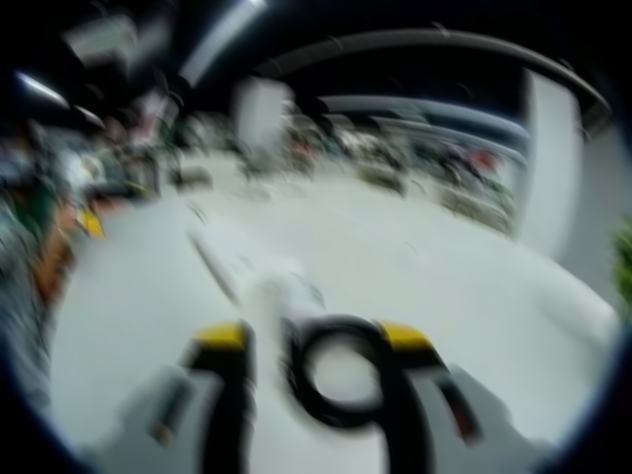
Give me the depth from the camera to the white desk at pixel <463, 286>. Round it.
The distance between the lens and the white desk at pixel <463, 286> is 28 centimetres.
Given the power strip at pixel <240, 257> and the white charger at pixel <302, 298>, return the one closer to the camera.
Between the power strip at pixel <240, 257> and the white charger at pixel <302, 298>, the one closer to the camera is the white charger.
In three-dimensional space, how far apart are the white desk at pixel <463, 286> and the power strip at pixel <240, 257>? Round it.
Going straight from the white desk at pixel <463, 286> to the power strip at pixel <240, 257> covers 35 centimetres.
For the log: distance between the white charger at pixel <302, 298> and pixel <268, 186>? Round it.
Straight-line distance, the white charger at pixel <302, 298> to pixel <268, 186>: 49 centimetres.
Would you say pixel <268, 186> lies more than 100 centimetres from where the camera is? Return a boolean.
false
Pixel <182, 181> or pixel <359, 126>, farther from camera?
When pixel <182, 181> and pixel <359, 126> are compared by camera distance, the farther is pixel <359, 126>.
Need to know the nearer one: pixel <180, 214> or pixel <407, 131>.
Comparing how far pixel <180, 214> and pixel <407, 131> are from the camera, the nearer is pixel <180, 214>.
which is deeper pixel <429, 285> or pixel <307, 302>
For pixel <429, 285> versus pixel <307, 302>, the deeper object is pixel <429, 285>.
